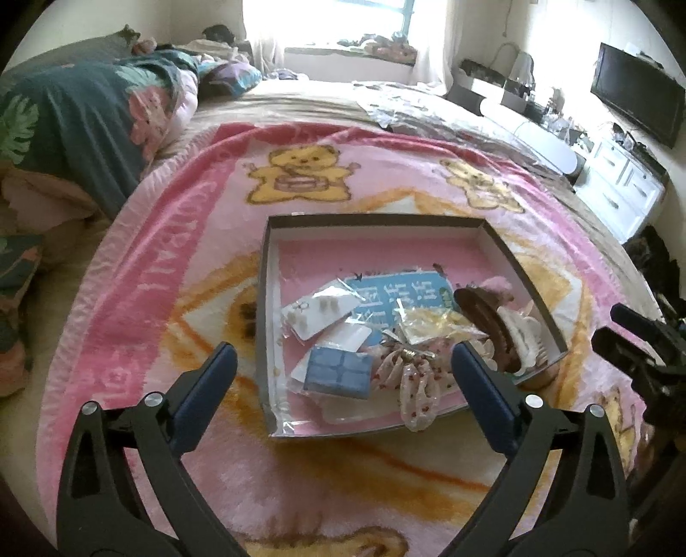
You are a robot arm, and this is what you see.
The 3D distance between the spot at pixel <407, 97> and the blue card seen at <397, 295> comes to 130 centimetres.
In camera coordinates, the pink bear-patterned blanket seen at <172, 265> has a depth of 27 centimetres.
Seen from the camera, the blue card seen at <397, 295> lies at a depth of 27 centimetres.
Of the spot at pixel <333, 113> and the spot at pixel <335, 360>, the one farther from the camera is the spot at pixel <333, 113>.
